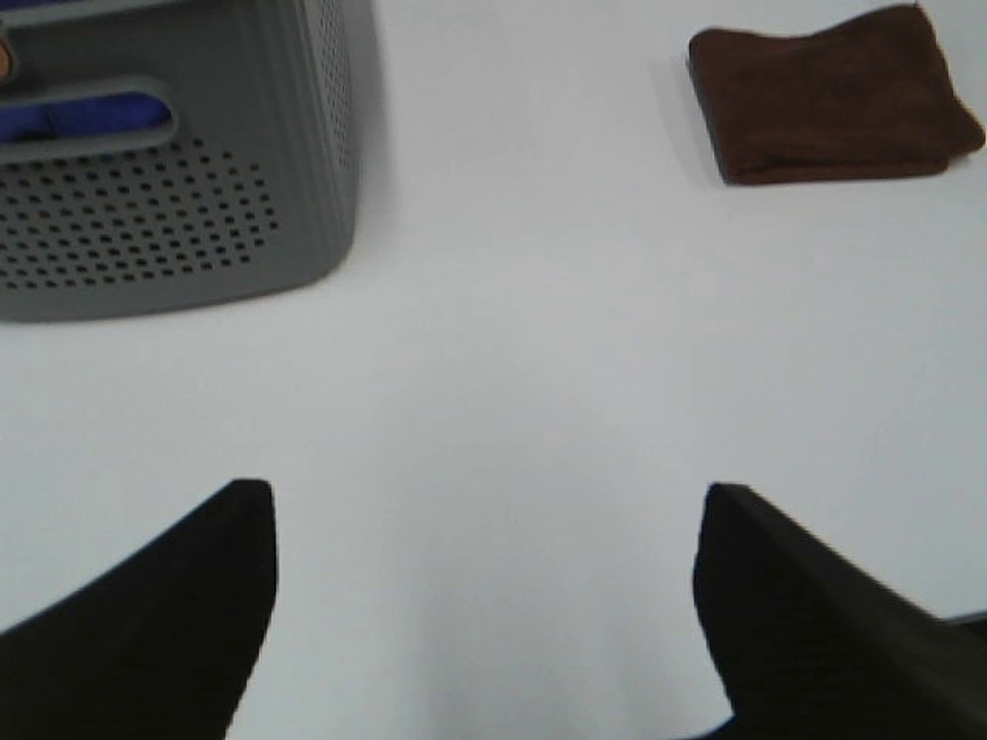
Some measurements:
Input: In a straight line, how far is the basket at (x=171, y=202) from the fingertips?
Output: 33.0 centimetres.
